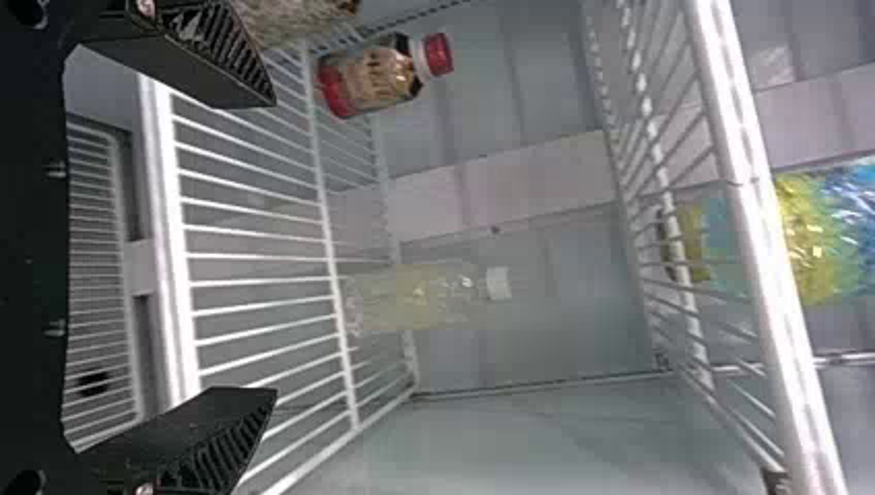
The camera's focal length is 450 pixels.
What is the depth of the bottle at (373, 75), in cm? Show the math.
True size: about 12.6 cm
Opposite edges: (325, 92), (450, 50)
Size in pixels = sqrt((450 - 325)^2 + (92 - 50)^2) = 132 px
Depth = focal length * true size / size in pixels = 450 * 12.6 / 132 = 43.0 cm
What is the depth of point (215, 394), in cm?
16.0
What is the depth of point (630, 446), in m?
0.300
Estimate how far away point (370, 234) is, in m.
0.572
